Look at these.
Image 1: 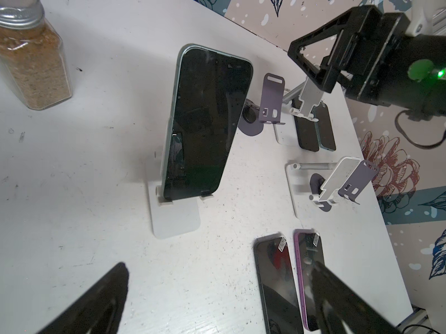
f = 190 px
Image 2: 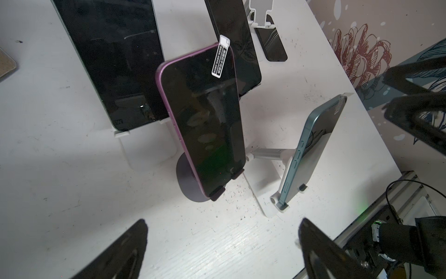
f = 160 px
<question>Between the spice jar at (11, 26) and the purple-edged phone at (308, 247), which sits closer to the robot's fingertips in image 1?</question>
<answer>the spice jar</answer>
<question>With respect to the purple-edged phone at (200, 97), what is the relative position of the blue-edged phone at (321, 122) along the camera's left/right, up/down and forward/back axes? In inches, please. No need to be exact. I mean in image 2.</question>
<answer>right: 5 inches, down: 1 inch, forward: 1 inch</answer>
